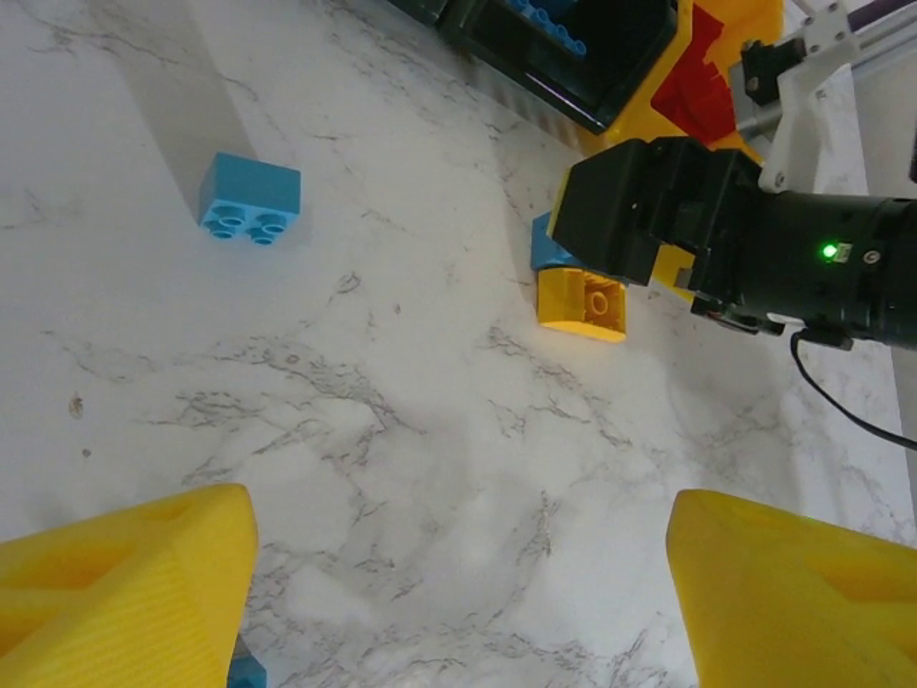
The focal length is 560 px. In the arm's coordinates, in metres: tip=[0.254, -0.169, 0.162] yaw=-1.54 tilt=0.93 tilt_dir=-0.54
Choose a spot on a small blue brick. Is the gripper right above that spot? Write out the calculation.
Small blue brick: pixel (251, 199)
Spot straight below the gripper: (233, 485)
Offset right in the picture ≈ -0.011 m (measured parallel to the ground, though from here the point appears right of the landing spot)
Offset up in the picture ≈ 0.103 m
Picture right, in the arm's axes = (cos(yaw), sin(yaw)) = (cos(-1.54), sin(-1.54)) = (0.031, -1.000)
Picture up, in the arm's axes = (-sin(yaw), cos(yaw)) = (1.000, 0.031)
Move = offset right · picture right + offset up · picture up = -0.011 · (0.031, -1.000) + 0.103 · (1.000, 0.031) = (0.103, 0.014) m
New position = tip + move = (0.254, -0.169) + (0.103, 0.014) = (0.357, -0.155) m
Length of the move = √(0.103² + 0.014²) = 0.104 m
Lined up (within 0.02 m)? 0.104 ≥ 0.02, so no
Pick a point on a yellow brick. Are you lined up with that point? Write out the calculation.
Yellow brick: pixel (582, 303)
Spot straight below the gripper: (233, 485)
Offset right in the picture ≈ 0.171 m
Offset up in the picture ≈ 0.098 m
Picture right, in the arm's axes = (cos(yaw), sin(yaw)) = (cos(-1.54), sin(-1.54)) = (0.031, -1.000)
Picture up, in the arm's axes = (-sin(yaw), cos(yaw)) = (1.000, 0.031)
Move = offset right · picture right + offset up · picture up = 0.171 · (0.031, -1.000) + 0.098 · (1.000, 0.031) = (0.103, -0.168) m
New position = tip + move = (0.254, -0.169) + (0.103, -0.168) = (0.357, -0.337) m
Length of the move = √(0.103² + (-0.168)²) = 0.197 m
Lined up (within 0.02 m)? 0.197 ≥ 0.02, so no
